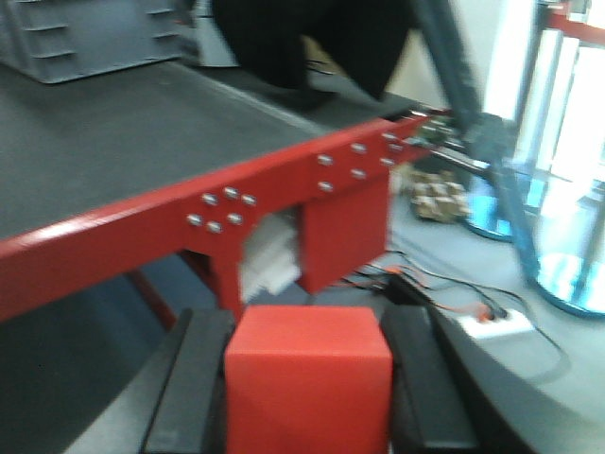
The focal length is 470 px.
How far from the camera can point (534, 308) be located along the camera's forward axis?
1.62 m

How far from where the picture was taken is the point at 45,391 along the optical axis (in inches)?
54.03

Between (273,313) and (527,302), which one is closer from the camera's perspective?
(273,313)

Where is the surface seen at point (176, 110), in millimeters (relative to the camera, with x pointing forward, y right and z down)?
(1047, -279, -222)

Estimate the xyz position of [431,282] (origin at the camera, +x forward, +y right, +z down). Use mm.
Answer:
(1769, 489, 272)

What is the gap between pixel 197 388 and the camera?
84 mm

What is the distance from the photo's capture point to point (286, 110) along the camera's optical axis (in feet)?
3.50

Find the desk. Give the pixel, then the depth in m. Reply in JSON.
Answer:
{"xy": [143, 228], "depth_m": 0.638}

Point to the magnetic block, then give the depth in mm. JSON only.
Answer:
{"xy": [309, 383], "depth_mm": 94}

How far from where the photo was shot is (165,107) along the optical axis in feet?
3.49

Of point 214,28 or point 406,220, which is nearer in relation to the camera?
point 214,28

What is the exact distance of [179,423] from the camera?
0.08 meters

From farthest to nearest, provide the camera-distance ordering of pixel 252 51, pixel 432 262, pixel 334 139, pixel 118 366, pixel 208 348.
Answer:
pixel 432 262
pixel 118 366
pixel 252 51
pixel 334 139
pixel 208 348

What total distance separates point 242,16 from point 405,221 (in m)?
1.29

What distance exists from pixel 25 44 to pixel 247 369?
125.3 cm

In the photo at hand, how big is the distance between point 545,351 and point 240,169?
1.20 metres

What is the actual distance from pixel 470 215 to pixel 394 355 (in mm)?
2093

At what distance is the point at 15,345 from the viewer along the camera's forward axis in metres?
1.54

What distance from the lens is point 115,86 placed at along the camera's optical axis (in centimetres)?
119.3
